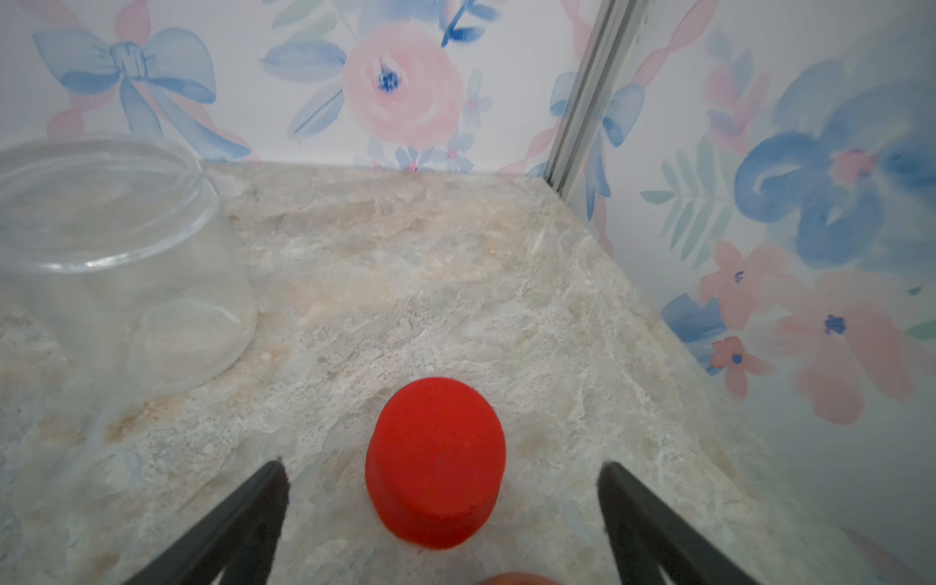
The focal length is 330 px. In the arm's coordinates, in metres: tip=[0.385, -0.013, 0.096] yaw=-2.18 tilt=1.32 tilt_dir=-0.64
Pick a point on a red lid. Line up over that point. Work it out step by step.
Red lid: at (437, 452)
Going straight down, the gripper lands at: (423, 558)
Offset right in the image ≈ 0.001 m
Offset up in the image ≈ 0.031 m
Image right, in the arm's axes = (cos(yaw), sin(yaw)) = (cos(-2.18), sin(-2.18)) = (-0.572, -0.820)
Image up, in the arm's axes = (-sin(yaw), cos(yaw)) = (0.820, -0.572)
Move = offset right × image right + offset up × image up = 0.001 × (-0.572, -0.820) + 0.031 × (0.820, -0.572) = (0.025, -0.019) m
Goal = tip + move = (0.385, -0.013) + (0.025, -0.019) = (0.410, -0.032) m
Distance to move = √(0.025² + (-0.019)²) = 0.031 m
Lined up before the move (within 0.02 m)? 0.031 ≥ 0.02, so no
